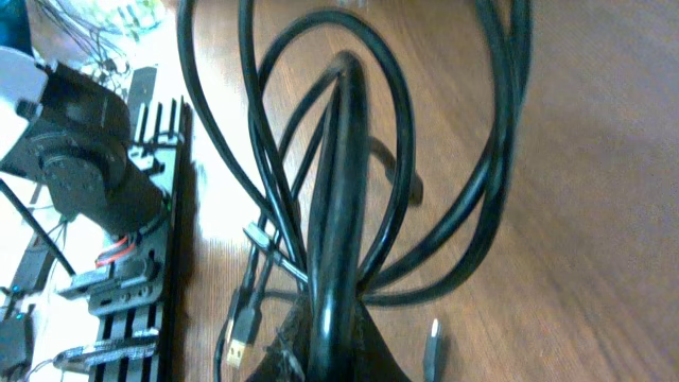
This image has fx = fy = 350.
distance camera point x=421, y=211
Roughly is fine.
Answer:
33 centimetres
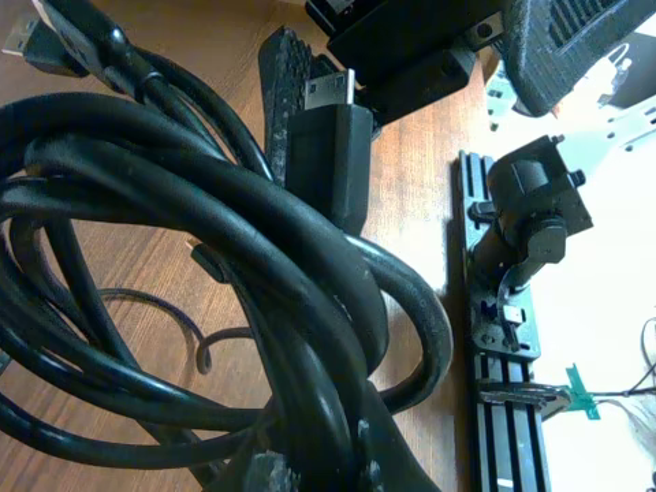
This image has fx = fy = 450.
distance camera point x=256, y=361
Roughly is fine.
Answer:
40 centimetres
